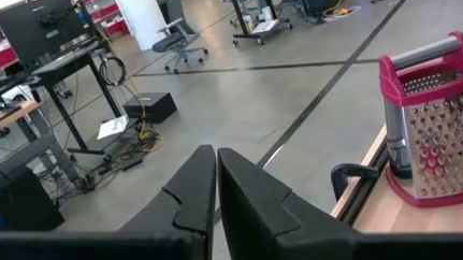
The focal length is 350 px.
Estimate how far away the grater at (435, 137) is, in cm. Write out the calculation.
Physical size ≈ 24.3 cm
Endpoints: (412, 51), (454, 203)
Size in pixels = √((454 - 412)² + (203 - 51)²) = 158 px
Depth = focal length · physical size / size in pixels = 350 · 24.3 / 158 = 53.8 cm
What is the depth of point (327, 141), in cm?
218.2
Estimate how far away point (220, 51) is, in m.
4.856
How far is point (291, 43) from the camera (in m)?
3.974
